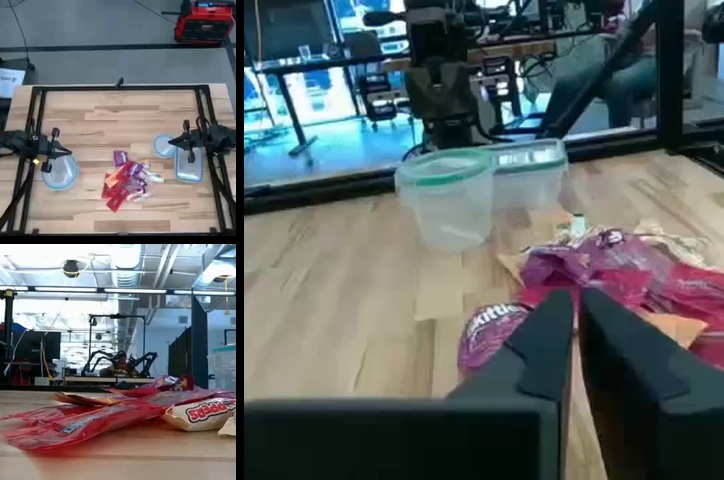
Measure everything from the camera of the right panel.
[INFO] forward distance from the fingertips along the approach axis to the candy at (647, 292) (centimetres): 19.5
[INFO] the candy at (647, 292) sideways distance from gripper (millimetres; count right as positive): 68
